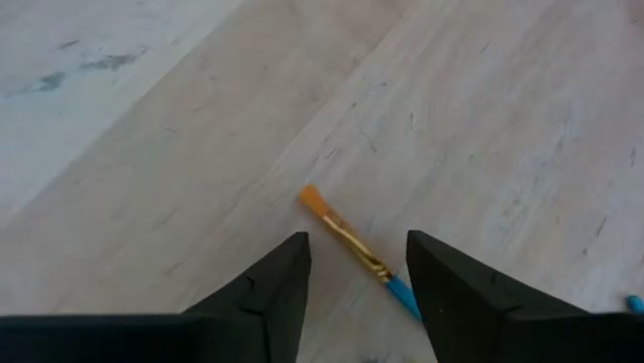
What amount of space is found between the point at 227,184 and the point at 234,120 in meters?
0.02

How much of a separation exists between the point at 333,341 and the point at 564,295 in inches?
3.61

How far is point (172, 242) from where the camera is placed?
0.336 feet

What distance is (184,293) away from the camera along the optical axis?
10.1cm

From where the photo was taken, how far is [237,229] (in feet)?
0.35

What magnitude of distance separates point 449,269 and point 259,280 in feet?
0.14

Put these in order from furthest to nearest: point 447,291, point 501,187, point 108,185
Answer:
point 501,187 > point 108,185 > point 447,291

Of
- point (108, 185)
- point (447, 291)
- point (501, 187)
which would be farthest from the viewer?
point (501, 187)

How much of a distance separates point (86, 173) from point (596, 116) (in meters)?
0.20

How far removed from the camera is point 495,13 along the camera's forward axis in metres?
0.14

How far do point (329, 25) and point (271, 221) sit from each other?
76 mm

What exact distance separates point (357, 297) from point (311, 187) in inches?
1.59

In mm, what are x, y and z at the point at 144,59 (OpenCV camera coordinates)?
(-59, -41, 110)

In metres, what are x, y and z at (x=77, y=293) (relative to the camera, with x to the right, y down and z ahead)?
(-0.072, 0.033, 0.096)

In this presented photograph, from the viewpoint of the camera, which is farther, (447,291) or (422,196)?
(422,196)

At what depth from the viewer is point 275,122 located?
4.49 inches

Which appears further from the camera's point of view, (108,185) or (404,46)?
(404,46)

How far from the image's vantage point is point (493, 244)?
0.398 feet

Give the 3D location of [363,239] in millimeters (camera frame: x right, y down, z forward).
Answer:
(15, 20, 113)

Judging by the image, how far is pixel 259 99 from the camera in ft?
0.38

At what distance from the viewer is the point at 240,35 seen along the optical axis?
0.12 m

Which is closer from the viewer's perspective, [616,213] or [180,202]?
[180,202]

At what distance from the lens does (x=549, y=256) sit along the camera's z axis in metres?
0.12
